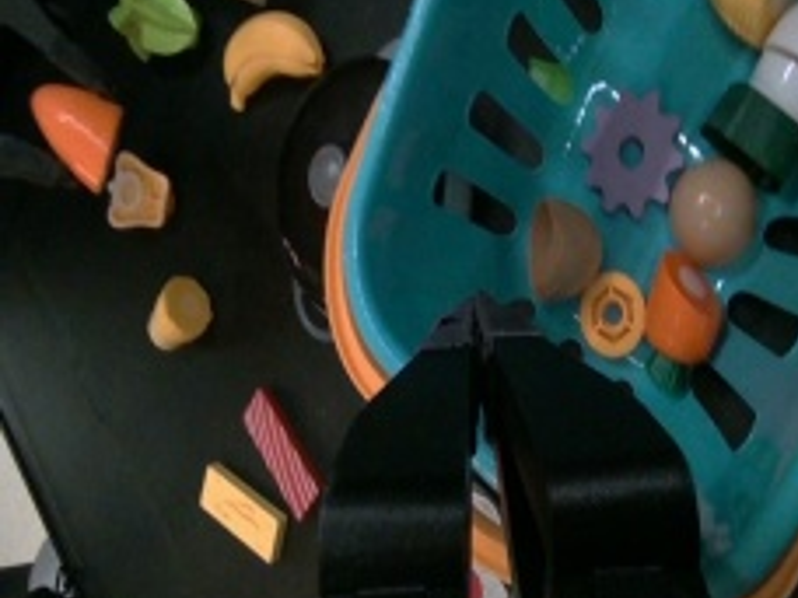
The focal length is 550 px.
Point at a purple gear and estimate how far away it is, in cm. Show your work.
Location: (638, 176)
Edge pixels: (593, 158), (677, 148)
Apparent size = √((677 − 593)² + (158 − 148)²) = 85 px
True size ≈ 4.3 cm
Depth = focal length × true size / apparent size = 550 × 4.3 / 85 = 27.8 cm
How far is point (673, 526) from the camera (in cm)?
7.1
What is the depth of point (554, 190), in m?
0.319
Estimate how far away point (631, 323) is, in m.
0.280
